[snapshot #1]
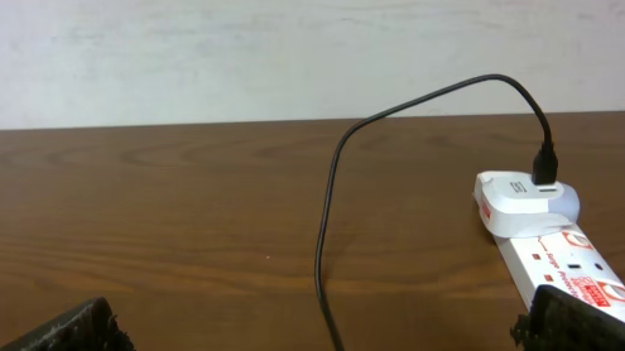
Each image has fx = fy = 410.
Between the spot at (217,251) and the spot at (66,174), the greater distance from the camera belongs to the spot at (66,174).
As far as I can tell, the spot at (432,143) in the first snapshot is 51.0 cm from the camera.
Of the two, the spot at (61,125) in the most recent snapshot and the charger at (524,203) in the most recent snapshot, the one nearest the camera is the charger at (524,203) in the most recent snapshot.
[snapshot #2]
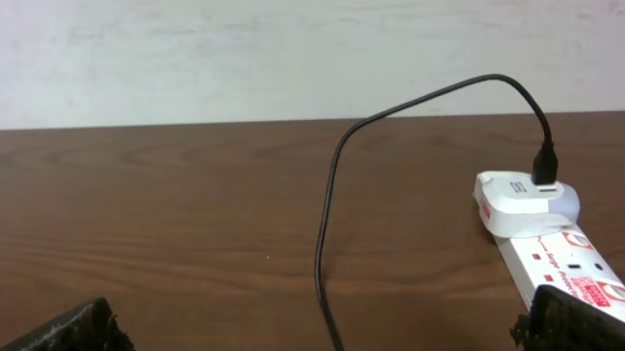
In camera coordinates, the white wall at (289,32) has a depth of 56.6 cm.
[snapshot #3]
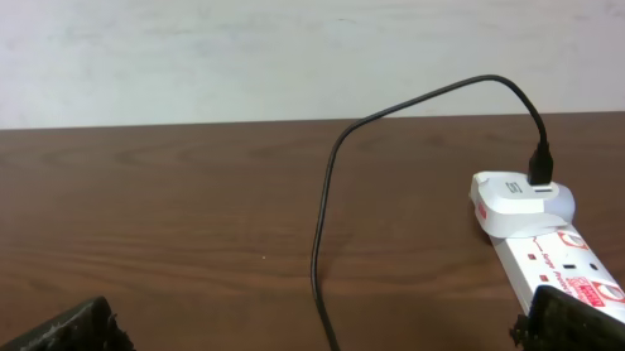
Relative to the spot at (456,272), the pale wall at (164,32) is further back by 25.5 cm.
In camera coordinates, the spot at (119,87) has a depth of 62.4 cm.
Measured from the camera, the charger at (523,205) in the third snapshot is 32.2 cm away.
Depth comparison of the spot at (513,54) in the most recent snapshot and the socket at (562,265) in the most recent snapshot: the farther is the spot at (513,54) in the most recent snapshot.
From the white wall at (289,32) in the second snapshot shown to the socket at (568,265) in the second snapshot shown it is 43.8 cm.
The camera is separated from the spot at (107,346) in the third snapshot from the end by 9.1 cm.
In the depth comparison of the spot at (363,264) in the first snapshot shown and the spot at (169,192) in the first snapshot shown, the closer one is the spot at (363,264) in the first snapshot shown.
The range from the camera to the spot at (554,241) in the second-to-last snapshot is 30.7 cm.
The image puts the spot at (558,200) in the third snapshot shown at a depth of 32.2 cm.
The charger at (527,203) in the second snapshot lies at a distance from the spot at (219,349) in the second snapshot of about 25.6 cm.
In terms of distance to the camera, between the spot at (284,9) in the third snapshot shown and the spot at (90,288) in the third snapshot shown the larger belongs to the spot at (284,9) in the third snapshot shown.
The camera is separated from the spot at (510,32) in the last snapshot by 54.2 cm.
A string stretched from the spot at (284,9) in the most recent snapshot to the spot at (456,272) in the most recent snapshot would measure 40.6 cm.
